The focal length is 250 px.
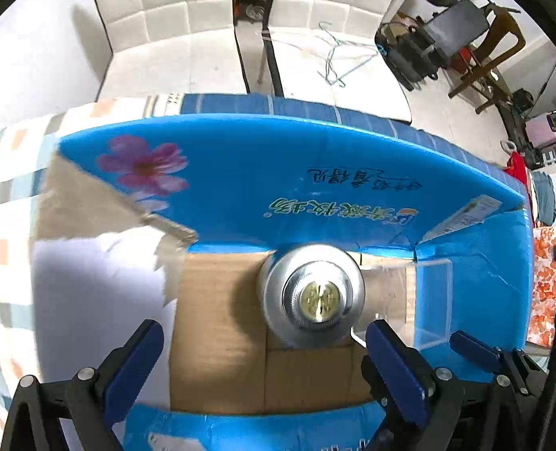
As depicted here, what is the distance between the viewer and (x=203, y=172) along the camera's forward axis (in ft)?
0.390

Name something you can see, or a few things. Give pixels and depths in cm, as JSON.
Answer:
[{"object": "canister", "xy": [314, 295], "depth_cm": 14.7}]

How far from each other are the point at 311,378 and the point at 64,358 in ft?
0.640

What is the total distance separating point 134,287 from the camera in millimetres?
147

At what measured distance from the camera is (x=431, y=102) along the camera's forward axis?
1266mm

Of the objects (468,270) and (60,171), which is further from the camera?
(468,270)

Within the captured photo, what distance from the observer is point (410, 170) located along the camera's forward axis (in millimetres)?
120

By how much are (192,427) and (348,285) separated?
6.77 inches

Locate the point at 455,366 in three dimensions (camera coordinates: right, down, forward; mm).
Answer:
(173, 127, 161)

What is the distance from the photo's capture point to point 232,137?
101 mm

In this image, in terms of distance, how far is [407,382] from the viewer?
2.55 inches

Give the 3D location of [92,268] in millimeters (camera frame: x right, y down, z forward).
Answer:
(-108, 22, 113)

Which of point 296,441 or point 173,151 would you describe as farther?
point 296,441

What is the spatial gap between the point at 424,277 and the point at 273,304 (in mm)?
163

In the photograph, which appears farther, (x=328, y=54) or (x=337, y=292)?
(x=328, y=54)

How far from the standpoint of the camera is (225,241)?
0.616 feet

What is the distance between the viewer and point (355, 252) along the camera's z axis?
0.210 meters

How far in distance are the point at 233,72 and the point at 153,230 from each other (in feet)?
1.922
